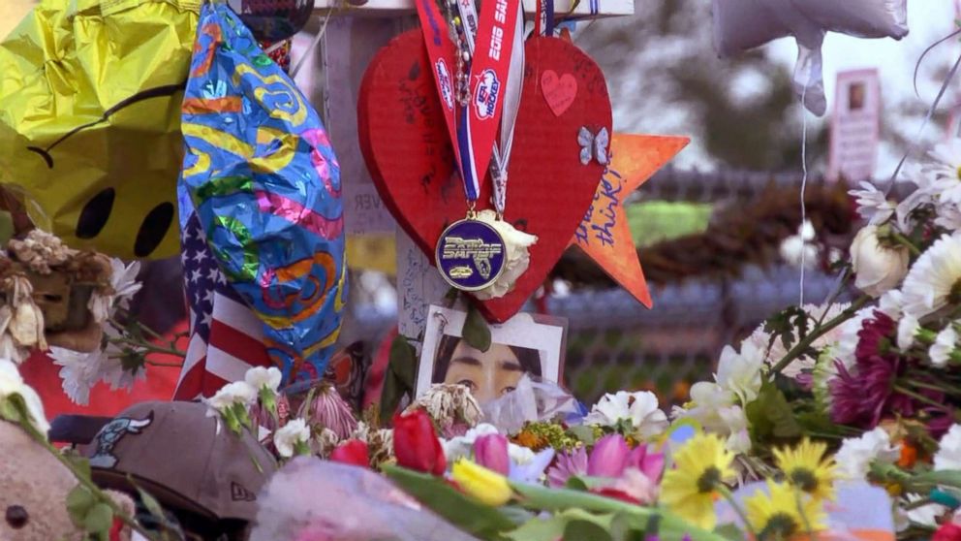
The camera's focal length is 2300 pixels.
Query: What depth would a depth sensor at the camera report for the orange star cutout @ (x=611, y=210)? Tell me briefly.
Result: 2.29 metres or so.
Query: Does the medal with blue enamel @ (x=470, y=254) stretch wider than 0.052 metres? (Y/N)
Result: Y
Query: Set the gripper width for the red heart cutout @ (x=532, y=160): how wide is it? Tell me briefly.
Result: Looks like 0.23 metres.
